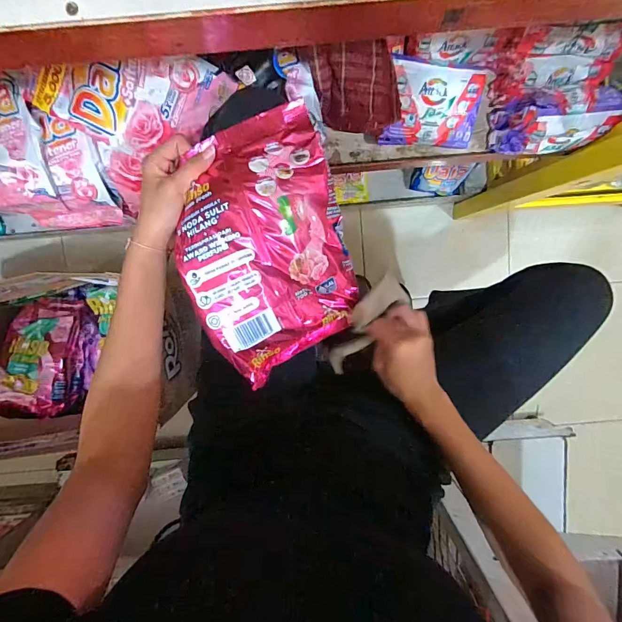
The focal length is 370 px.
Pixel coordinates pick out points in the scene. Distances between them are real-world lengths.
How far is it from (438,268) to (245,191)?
0.862m

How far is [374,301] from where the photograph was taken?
1.446ft

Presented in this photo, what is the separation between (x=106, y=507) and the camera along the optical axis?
29.0cm

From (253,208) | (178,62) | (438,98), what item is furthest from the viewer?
(438,98)

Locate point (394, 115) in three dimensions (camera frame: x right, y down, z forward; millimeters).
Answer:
(116, -273, 517)

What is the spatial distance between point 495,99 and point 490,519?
56.8 centimetres

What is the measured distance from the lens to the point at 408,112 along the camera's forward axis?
522 millimetres

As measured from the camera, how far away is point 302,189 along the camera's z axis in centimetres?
37.3

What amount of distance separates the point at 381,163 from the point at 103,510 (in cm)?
56.7

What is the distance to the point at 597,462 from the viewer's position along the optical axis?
4.023ft

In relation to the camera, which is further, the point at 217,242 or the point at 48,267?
the point at 48,267

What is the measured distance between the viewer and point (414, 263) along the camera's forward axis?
3.516ft

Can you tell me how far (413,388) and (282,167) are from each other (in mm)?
283

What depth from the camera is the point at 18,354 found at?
86.1 cm

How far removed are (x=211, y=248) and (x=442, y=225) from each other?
81.7 centimetres

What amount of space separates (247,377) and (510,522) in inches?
12.19

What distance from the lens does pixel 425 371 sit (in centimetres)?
43.8

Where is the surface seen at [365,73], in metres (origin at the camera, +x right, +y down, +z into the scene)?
(0.072, -0.311, 0.485)

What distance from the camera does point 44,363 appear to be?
32.82 inches

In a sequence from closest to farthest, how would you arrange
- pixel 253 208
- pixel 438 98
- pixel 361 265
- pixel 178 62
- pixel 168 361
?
pixel 253 208, pixel 178 62, pixel 438 98, pixel 168 361, pixel 361 265

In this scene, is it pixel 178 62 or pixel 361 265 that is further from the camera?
pixel 361 265

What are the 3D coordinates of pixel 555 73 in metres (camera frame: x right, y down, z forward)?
(0.330, -0.320, 0.499)

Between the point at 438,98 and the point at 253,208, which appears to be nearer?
the point at 253,208
